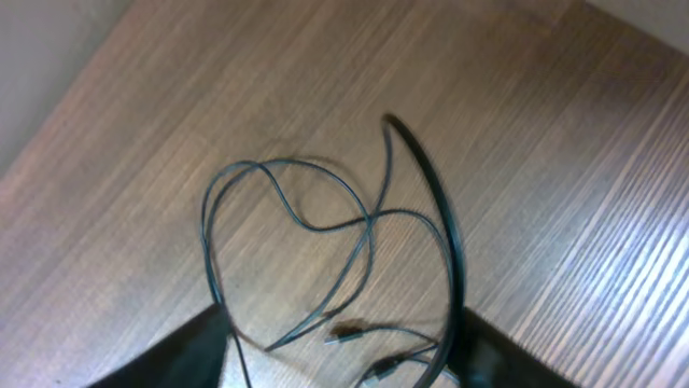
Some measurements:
From the surface at (242, 130) to the surface at (566, 239) it is 32 cm.
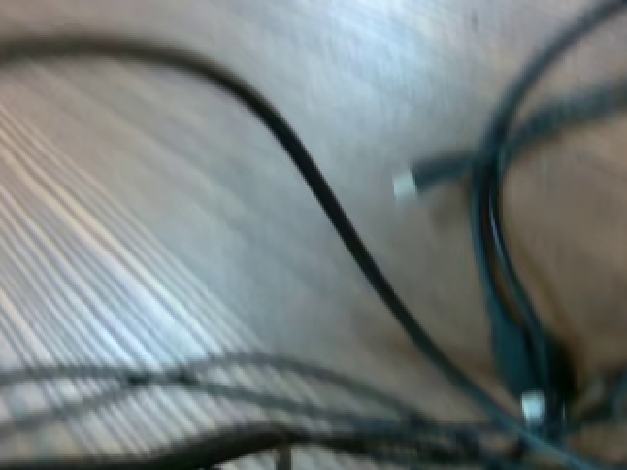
From the surface at (138, 402) to the surface at (28, 167) it is 14 cm.
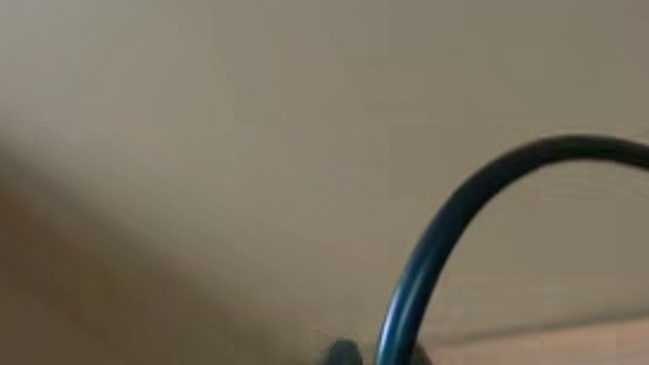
From the surface at (29, 277) to the surface at (77, 99) it is 28 cm.
